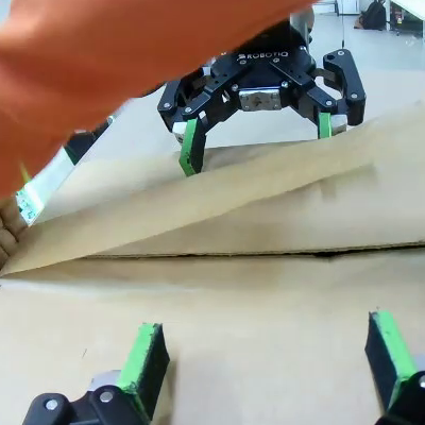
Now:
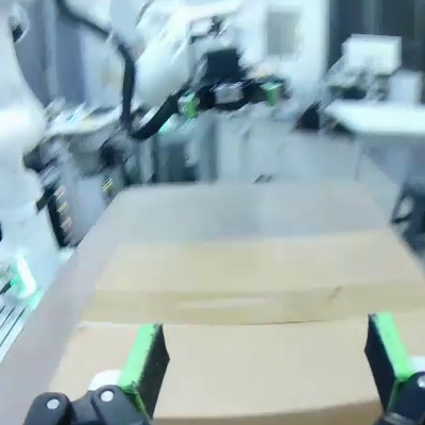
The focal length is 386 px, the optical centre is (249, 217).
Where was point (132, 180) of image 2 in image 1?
hidden
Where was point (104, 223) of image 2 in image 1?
[114, 131]
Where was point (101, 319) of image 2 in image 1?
[24, 276]
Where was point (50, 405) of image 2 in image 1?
on the gripper
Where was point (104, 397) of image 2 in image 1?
on the gripper
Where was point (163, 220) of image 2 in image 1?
hidden
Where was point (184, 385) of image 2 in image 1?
hidden
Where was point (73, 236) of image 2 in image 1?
hidden
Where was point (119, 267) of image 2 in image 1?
[75, 193]
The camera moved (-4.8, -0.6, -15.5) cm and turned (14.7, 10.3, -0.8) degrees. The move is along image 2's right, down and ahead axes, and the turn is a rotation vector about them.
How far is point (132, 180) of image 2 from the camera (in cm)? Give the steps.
Same point in image 1: hidden, so can't triangulate
Depth by eye ≈ 247.6 cm
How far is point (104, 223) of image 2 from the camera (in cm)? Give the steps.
Same point in image 1: (114, 131)
Lens distortion: too large to triangulate
Depth by eye ≈ 74.6 cm
